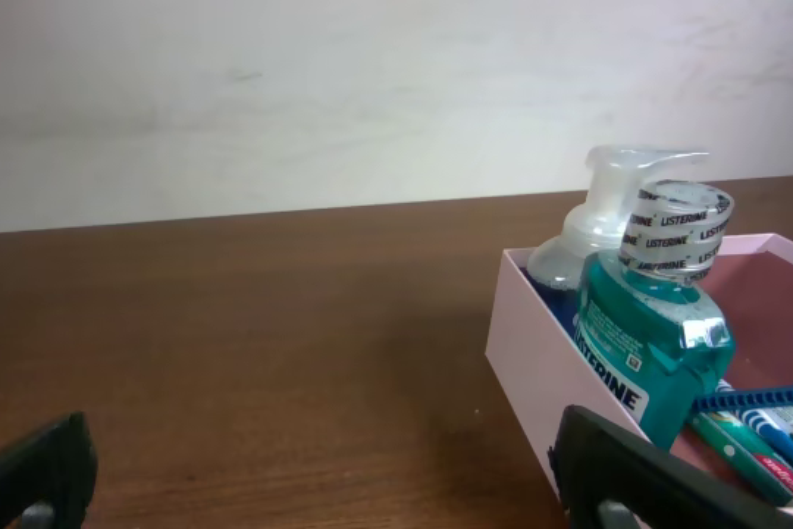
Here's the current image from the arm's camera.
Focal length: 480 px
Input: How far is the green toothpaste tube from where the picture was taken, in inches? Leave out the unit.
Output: 10.9
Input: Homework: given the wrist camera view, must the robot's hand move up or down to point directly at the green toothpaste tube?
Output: down
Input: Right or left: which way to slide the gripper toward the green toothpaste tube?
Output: right
